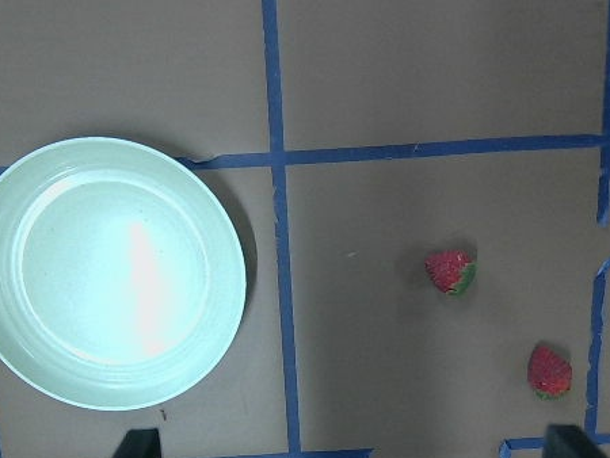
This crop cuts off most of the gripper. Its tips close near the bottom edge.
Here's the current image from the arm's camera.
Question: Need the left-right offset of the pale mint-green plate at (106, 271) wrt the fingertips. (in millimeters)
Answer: Left by 165 mm

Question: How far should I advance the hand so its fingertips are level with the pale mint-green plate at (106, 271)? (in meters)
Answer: 0.308 m

